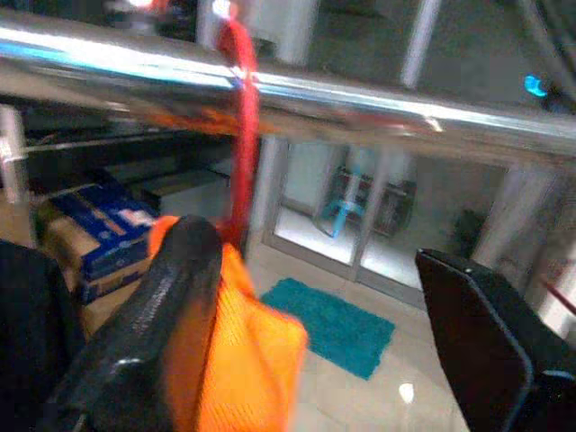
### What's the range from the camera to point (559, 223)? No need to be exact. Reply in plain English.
In camera coordinates, point (559, 223) has a depth of 95 cm.

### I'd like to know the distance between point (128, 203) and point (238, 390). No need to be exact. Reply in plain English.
A straight line from point (128, 203) to point (238, 390) would be 102 cm long.

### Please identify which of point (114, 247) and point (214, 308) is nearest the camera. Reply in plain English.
Comparing how far point (114, 247) and point (214, 308) are from the camera, the nearer is point (214, 308).

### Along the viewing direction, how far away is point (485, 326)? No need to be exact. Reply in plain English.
The distance between the camera and point (485, 326) comes out to 7 cm.

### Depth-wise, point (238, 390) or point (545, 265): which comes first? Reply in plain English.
Of point (238, 390) and point (545, 265), the camera is closer to point (238, 390).

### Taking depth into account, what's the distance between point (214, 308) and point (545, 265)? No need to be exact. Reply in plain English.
Taking depth into account, point (214, 308) and point (545, 265) are 111 cm apart.

